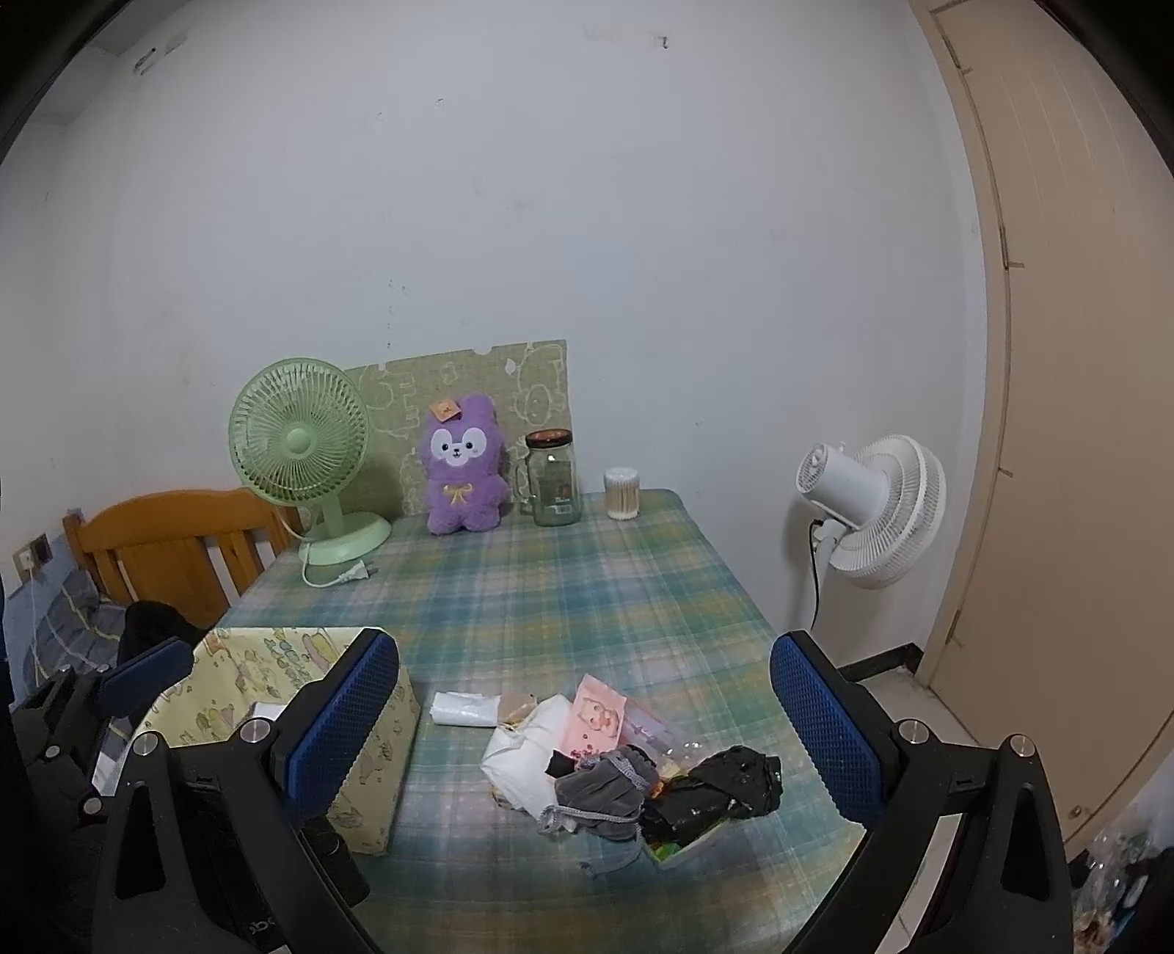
longest dimension the purple plush Physically, the purple plush is about 19cm in length.
depth from camera for the pink packet The photo places the pink packet at a depth of 30cm.
How far does the yellow cartoon-print box at column 242, row 667 sit from the pink packet at column 596, row 713? The yellow cartoon-print box at column 242, row 667 lies at a distance from the pink packet at column 596, row 713 of about 33cm.
